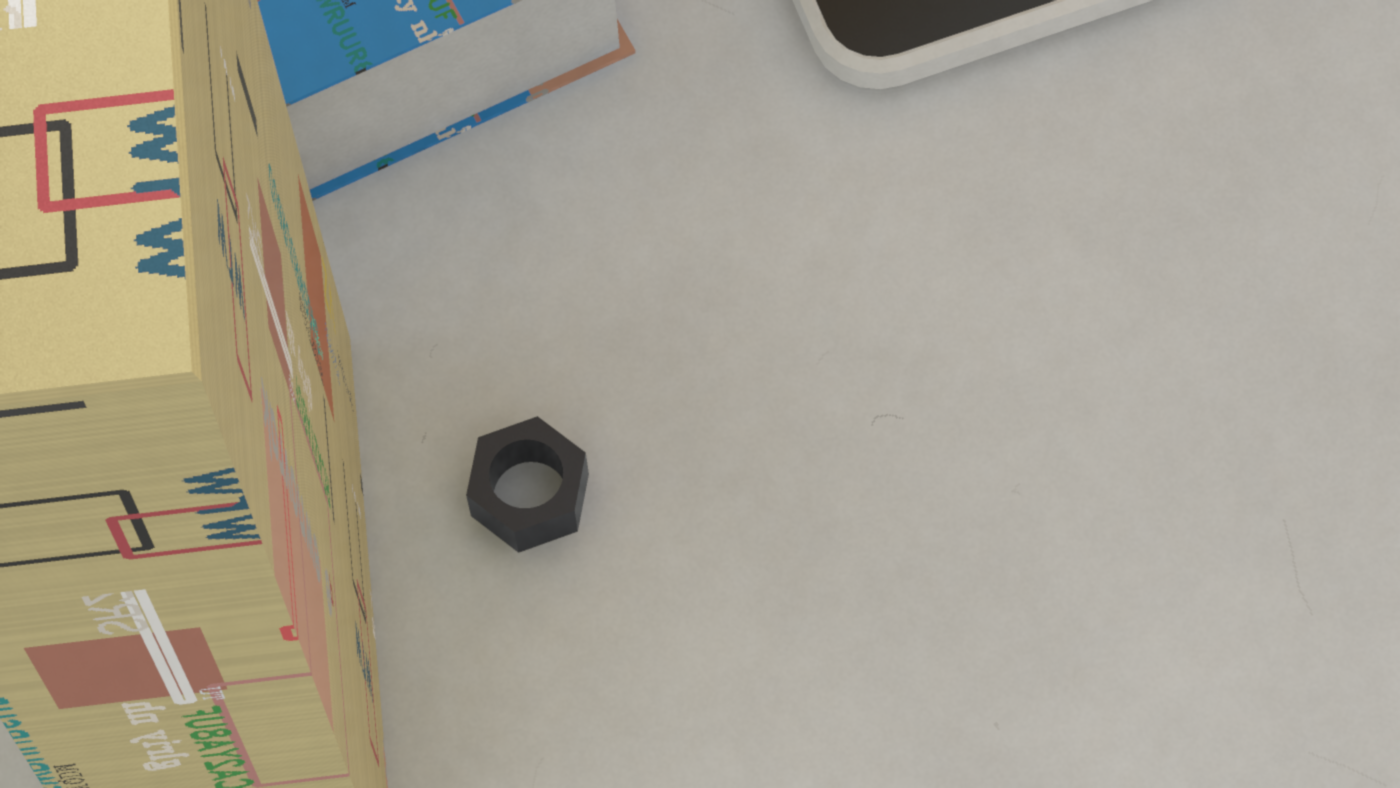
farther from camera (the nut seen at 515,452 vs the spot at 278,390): the nut seen at 515,452
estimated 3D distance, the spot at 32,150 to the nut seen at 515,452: 185 mm
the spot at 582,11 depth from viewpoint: 548 mm
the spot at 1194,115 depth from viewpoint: 556 mm
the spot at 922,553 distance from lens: 528 mm
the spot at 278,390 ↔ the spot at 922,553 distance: 138 mm
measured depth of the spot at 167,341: 345 mm
